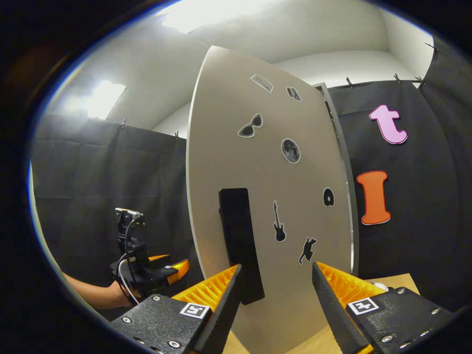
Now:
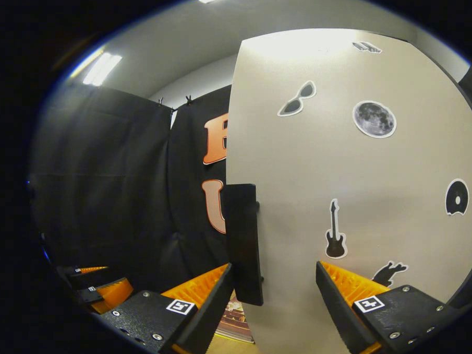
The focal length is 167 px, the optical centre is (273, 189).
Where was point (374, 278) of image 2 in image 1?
[304, 251]
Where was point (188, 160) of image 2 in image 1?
hidden
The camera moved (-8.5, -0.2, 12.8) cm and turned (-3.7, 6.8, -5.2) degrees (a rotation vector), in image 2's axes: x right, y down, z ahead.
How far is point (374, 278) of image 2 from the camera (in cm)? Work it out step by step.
In image 1: (304, 251)
Lens distortion: too large to triangulate
Depth by eye ≈ 11.4 cm
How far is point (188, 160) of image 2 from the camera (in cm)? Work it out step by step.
In image 1: hidden, so can't triangulate
Depth by eye ≈ 73.8 cm
